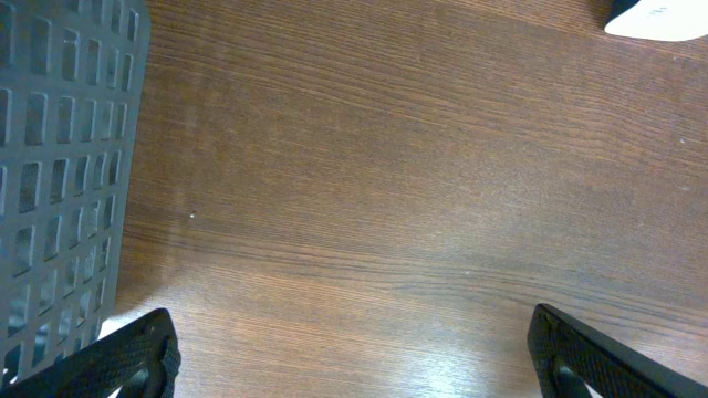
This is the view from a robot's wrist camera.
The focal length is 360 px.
The lateral move that lines the hand up with the grey plastic basket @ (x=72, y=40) is 16.7 cm to the left.
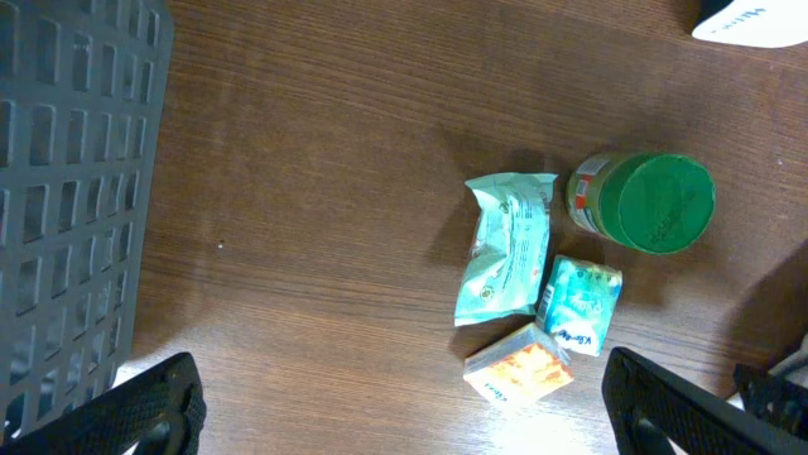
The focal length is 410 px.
The lateral move that lines the hand up with the packet @ (x=514, y=195) is 8.0 cm to the right.
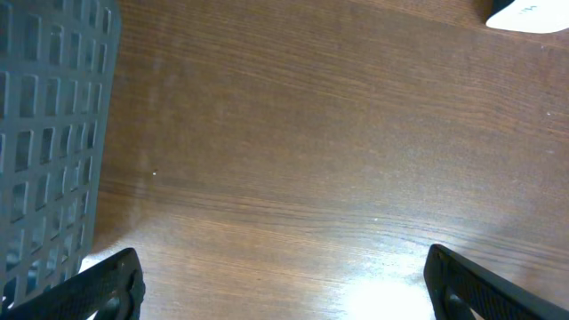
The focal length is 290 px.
The lateral move that lines the hand up with the grey plastic basket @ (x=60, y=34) is 16.9 cm to the left.
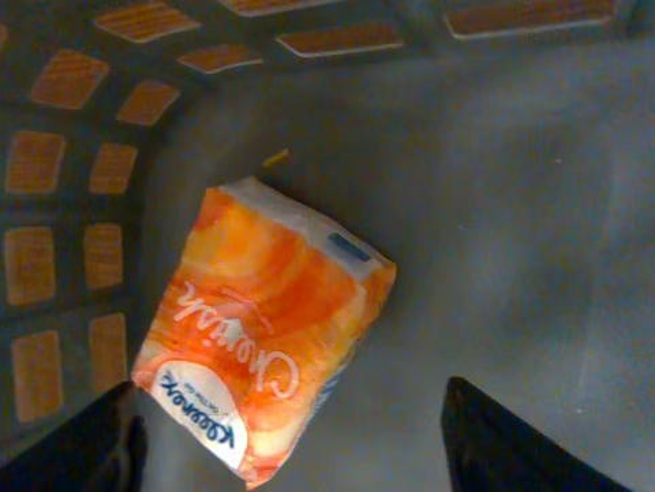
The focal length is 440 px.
The lateral move that lines the hand up with the orange packet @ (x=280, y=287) is 0.3 cm to the left.
